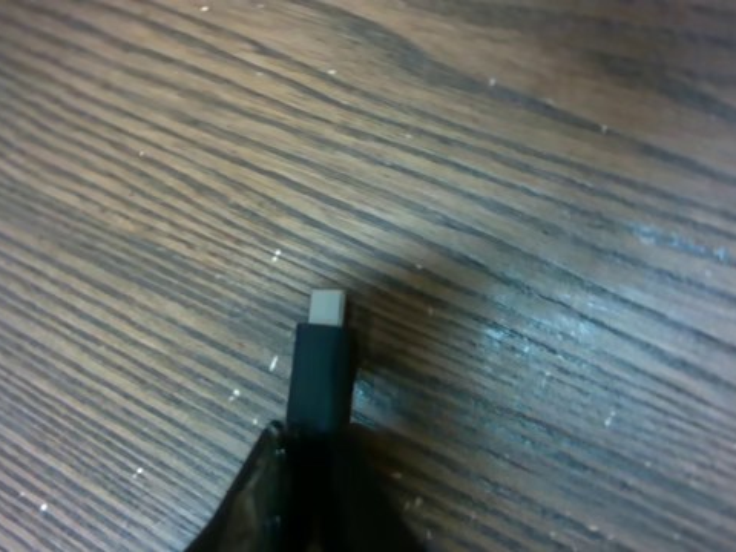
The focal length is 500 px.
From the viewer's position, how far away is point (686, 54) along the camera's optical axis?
0.106m

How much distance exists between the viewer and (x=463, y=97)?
110 millimetres

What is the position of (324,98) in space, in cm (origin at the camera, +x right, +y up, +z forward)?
(-1.0, 4.1, 11.3)

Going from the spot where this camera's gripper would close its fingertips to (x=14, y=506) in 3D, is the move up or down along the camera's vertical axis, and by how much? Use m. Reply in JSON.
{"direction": "down", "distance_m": 0.019}

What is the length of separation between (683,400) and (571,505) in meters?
0.028

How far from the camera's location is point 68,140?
120mm

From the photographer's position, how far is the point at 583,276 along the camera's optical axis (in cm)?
10.2

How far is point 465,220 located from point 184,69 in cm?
7.7

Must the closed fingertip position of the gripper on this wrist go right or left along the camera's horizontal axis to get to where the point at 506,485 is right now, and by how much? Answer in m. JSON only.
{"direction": "right", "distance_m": 0.036}

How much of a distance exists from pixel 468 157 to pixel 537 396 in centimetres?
5.0

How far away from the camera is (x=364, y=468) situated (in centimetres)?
7.6

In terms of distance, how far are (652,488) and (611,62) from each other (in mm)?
84

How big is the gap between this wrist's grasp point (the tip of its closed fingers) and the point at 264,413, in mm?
17

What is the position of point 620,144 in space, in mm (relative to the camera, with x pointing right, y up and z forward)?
(50, 26, 105)

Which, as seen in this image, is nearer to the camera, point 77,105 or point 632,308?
point 632,308

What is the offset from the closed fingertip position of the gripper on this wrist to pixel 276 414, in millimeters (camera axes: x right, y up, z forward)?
(-10, 5, 10)

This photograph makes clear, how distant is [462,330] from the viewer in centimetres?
10.3

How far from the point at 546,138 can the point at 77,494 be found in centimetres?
12.9

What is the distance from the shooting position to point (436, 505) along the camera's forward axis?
0.098 meters

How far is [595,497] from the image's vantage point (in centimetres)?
9.6

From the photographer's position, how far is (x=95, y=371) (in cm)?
11.0

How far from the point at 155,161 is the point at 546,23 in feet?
0.307

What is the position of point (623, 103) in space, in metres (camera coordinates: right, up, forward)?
(0.052, 0.035, 0.106)

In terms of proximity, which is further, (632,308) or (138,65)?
(138,65)
